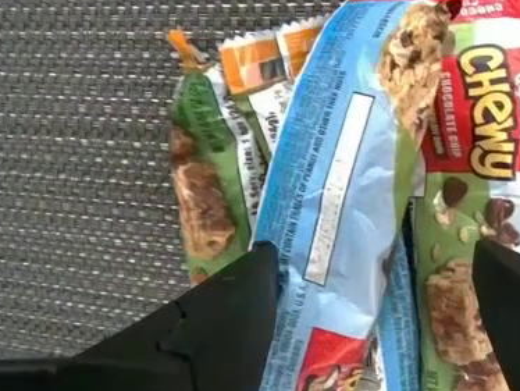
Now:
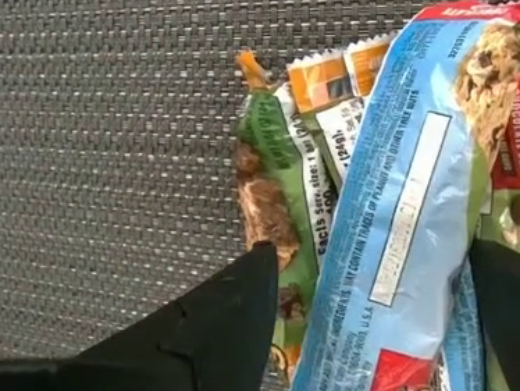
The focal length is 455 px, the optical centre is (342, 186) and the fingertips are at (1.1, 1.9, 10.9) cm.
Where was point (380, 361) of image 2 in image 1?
[312, 339]
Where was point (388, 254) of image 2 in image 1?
[319, 235]
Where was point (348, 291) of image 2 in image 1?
[283, 272]
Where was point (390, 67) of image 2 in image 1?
[320, 48]
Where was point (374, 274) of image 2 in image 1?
[307, 255]
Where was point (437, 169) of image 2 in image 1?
[361, 149]
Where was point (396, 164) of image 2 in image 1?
[324, 146]
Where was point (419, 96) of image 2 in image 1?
[345, 77]
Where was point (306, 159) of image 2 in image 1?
[240, 141]
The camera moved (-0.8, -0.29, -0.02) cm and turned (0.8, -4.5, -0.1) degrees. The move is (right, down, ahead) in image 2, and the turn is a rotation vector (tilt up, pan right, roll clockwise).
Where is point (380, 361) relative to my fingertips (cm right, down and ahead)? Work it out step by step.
Same point in image 1: (312, 339)
Lens distortion: small
Without the rotation = (312, 339) rotated by (-0.8, 4.5, 0.1) degrees = (347, 346)
Shift in x = 347 - 380 = -33 px
Pixels from centre = 347 - 342 = 5 px
Depth = (focal length * move right - pixels from centre * move ahead) / shift = (455 * (-0.8) - 5 * (-0.02)) / (-33) = (-364 - (-0.1)) / (-33) = -363.9 / (-33) = 11.0 cm
Right of the camera = (x - centre x) * depth / focal length = (380 - 342) * 11.0 / 455 = 0.9 cm
Down from the camera = (y - centre y) * depth / focal length = (361 - 186) * 11.0 / 455 = 4.2 cm
Offset = (right, down, depth) - fingertips = (0.9, 4.2, 11.0) - (1.1, 1.9, 10.9) = (-0.2, 2.3, 0.1) cm
Between the fingers? no
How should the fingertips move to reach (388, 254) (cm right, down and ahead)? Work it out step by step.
Same point in image 1: (319, 235)
Lens distortion: small
Without the rotation = (319, 235) rotated by (-0.8, 4.5, 0.1) degrees = (355, 241)
Shift in x = 355 - 388 = -33 px
Pixels from centre = 355 - 342 = 13 px
Depth = (focal length * move right - pixels from centre * move ahead) / shift = (455 * (-0.8) - 13 * (-0.02)) / (-33) = (-364 - (-0.26)) / (-33) = -363.74 / (-33) = 11.0 cm
Right of the camera = (x - centre x) * depth / focal length = (388 - 342) * 11.0 / 455 = 1.1 cm
Down from the camera = (y - centre y) * depth / focal length = (254 - 186) * 11.0 / 455 = 1.6 cm
Offset = (right, down, depth) - fingertips = (1.1, 1.6, 11.0) - (1.1, 1.9, 10.9) = (0.0, -0.3, 0.1) cm
Between the fingers? yes
